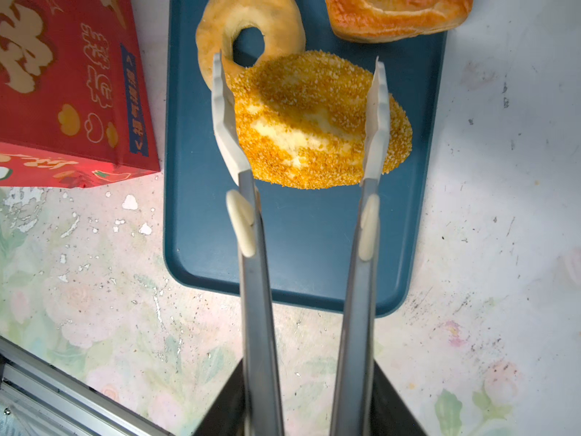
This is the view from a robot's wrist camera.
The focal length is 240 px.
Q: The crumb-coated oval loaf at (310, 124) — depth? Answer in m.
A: 0.16
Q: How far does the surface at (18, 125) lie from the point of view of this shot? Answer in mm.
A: 182
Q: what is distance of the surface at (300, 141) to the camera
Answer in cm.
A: 16
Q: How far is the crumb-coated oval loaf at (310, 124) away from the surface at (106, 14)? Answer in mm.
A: 252
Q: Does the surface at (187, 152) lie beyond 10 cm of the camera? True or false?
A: True.
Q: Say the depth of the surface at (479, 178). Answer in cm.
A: 23
